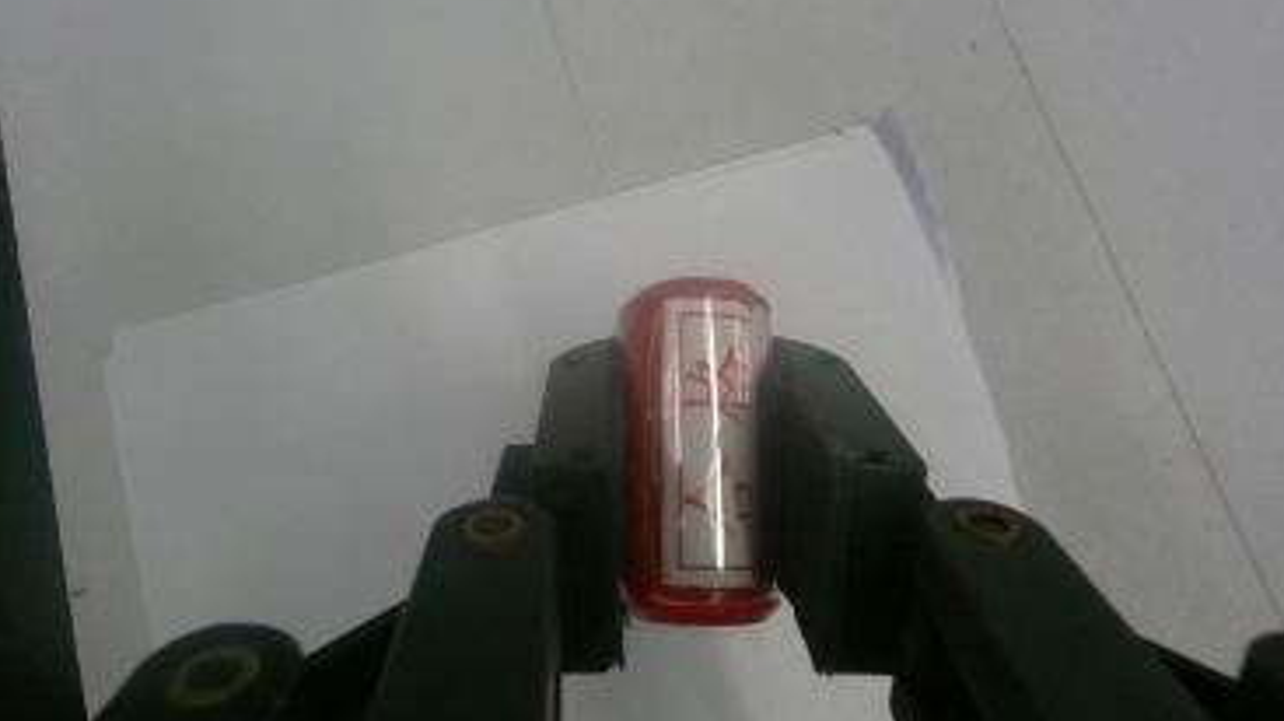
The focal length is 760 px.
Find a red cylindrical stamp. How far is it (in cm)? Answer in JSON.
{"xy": [694, 320], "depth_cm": 9.4}
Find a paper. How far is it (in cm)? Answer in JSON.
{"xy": [323, 400], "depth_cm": 13.2}
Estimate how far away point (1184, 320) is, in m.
0.146
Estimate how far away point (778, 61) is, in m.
0.154
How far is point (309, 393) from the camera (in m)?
0.132
